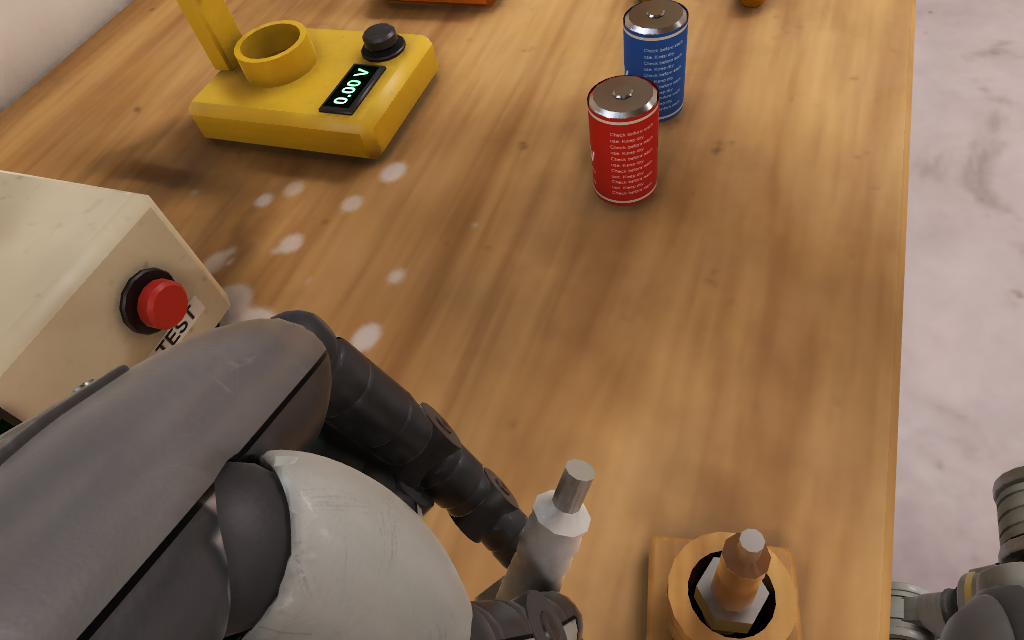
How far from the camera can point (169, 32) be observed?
22.05 inches

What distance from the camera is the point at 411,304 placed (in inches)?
13.47

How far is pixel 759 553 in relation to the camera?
167mm

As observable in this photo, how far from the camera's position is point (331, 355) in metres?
0.119

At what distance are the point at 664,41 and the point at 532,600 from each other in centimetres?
31.4

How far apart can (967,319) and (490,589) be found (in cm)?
144.2

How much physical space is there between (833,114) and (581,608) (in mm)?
302

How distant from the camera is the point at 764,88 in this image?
40.0 centimetres

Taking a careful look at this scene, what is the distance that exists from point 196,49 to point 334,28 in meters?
0.115

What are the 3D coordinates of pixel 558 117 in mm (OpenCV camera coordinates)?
(29, -125, 414)

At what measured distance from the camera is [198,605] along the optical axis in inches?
2.39

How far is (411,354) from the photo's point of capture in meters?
0.323

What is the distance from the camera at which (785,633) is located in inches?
7.75

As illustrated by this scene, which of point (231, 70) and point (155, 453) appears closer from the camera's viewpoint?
point (155, 453)

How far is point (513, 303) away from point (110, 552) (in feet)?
0.917

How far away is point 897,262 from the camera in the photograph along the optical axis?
31.2 centimetres

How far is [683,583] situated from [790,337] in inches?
5.30

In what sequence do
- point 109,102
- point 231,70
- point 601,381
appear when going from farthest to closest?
point 109,102 → point 231,70 → point 601,381

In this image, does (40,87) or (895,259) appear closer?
(895,259)

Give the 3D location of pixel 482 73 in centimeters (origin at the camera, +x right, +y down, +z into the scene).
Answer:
(-2.0, -16.7, 45.5)

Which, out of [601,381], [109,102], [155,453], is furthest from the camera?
[109,102]

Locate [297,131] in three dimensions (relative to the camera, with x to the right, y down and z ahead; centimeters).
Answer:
(-13.2, -11.6, 41.2)

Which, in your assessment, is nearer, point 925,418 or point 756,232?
point 756,232
